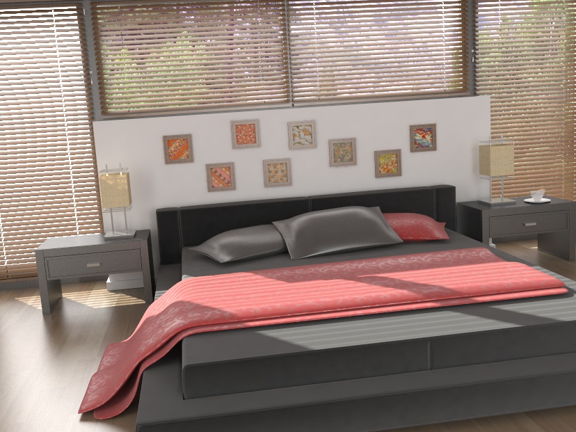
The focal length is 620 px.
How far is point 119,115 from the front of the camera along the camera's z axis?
447 cm

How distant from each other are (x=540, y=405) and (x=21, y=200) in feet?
12.1

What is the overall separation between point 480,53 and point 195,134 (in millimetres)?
2333

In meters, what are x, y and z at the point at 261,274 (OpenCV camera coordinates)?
(-0.14, 0.31, 3.24)

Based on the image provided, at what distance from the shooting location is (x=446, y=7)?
478 centimetres

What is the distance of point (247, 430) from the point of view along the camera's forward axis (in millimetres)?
2095

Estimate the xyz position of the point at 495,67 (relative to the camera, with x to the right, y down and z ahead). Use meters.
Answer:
(1.66, -1.18, 4.98)

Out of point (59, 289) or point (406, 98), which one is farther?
point (406, 98)

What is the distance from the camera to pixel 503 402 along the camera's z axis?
7.37 feet

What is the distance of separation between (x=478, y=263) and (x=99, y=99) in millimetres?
2858

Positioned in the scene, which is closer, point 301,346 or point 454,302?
point 301,346

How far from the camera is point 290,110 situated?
441 centimetres

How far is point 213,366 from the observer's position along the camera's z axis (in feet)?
7.24

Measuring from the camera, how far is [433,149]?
15.2ft

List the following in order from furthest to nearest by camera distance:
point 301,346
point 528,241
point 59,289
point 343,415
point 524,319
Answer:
point 528,241, point 59,289, point 524,319, point 301,346, point 343,415

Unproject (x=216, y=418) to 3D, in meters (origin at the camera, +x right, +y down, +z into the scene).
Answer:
(-0.24, 0.68, 2.08)

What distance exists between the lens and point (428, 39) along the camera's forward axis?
4.85 meters

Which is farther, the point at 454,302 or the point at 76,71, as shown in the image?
the point at 76,71

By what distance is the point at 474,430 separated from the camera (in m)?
2.26

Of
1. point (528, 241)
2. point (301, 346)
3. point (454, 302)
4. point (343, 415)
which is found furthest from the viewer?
point (528, 241)

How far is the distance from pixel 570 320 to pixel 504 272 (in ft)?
1.83

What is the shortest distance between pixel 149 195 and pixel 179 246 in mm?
435

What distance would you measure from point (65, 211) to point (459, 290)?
3002 millimetres
